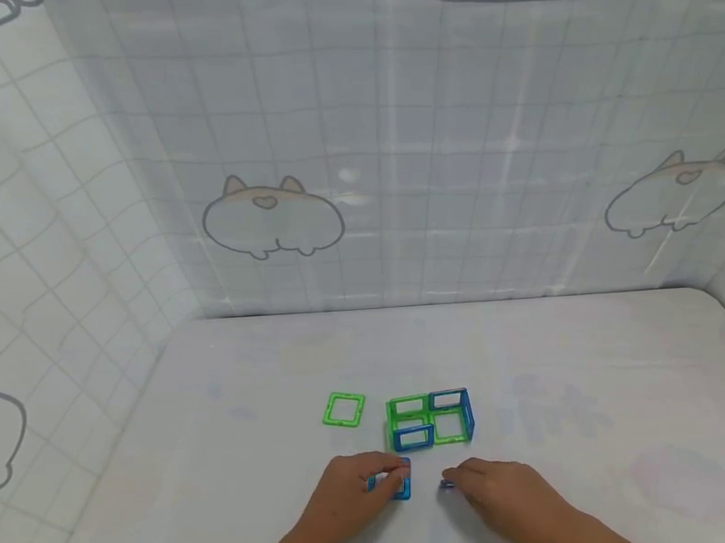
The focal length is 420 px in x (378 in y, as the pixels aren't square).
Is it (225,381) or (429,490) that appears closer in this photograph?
(429,490)

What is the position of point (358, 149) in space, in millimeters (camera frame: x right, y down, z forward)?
(-5, -176, 543)

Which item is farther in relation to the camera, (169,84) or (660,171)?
(660,171)

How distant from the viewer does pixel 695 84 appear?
1.552ft

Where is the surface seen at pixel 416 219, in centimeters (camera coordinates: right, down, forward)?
(8.3, -8.9, 63.5)

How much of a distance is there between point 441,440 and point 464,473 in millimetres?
118

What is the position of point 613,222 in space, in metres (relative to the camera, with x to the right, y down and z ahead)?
(0.395, -0.086, 0.633)

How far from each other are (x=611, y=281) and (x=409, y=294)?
0.372 metres

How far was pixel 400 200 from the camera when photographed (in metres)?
0.608

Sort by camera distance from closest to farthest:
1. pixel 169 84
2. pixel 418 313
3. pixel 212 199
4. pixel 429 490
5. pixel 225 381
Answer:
pixel 169 84 → pixel 429 490 → pixel 212 199 → pixel 225 381 → pixel 418 313

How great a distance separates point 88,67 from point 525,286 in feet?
2.368

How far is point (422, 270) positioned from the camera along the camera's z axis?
0.724 meters

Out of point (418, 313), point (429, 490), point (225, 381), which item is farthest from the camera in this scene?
point (418, 313)

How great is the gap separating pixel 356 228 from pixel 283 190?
0.128 metres

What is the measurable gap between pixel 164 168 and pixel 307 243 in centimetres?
22.8

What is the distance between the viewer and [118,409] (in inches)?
26.23

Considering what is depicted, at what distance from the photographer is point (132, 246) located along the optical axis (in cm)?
66.5

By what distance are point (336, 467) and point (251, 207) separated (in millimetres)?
391

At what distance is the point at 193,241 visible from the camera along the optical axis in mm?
696

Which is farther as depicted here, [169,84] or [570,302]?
[570,302]

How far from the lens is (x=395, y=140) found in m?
0.534

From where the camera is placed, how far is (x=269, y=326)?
0.815 meters

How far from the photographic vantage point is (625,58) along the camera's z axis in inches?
17.74
